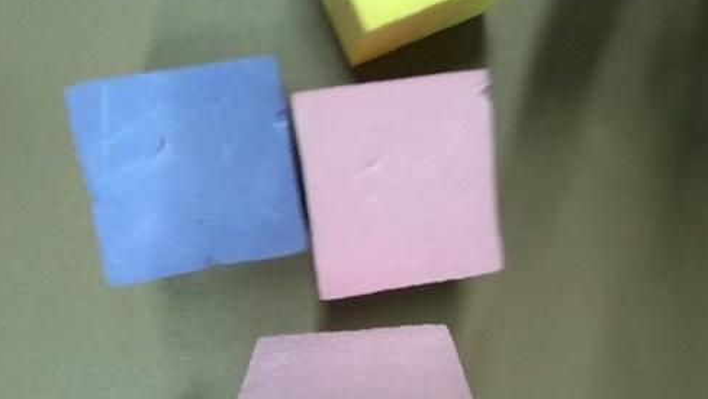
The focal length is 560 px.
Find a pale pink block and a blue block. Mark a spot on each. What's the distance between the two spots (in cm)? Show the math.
Pale pink block: at (396, 153), depth ≈ 17.0 cm
Blue block: at (187, 157), depth ≈ 16.3 cm
Offset in the image plane ≈ 6.1 cm
Depth offset = 17.0 − 16.3 = 0.7 cm
Distance = √(offset in the image plane² + depth offset²) = √(6.1² + 0.7²) = 6.1 cm
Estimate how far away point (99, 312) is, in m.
0.221
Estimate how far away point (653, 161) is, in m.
0.249
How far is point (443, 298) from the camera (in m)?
0.244
